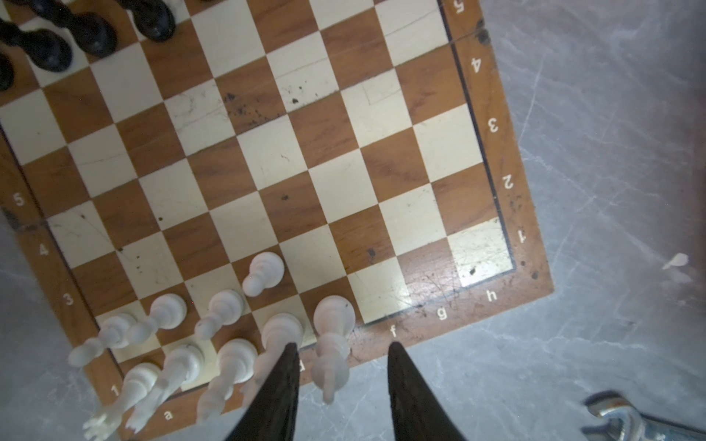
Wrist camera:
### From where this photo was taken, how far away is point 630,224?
13.2 cm

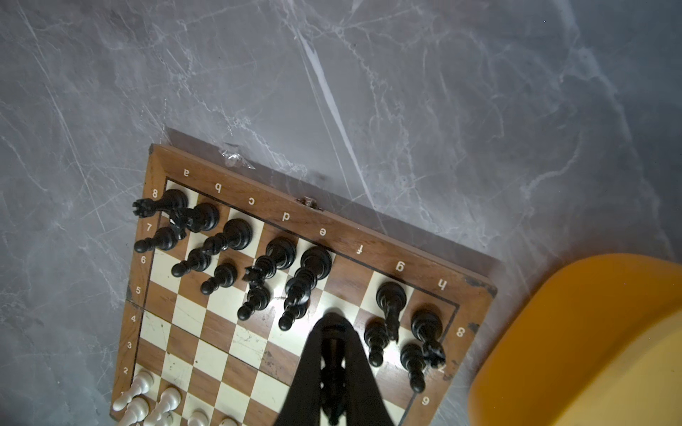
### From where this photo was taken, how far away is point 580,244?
13.8 cm

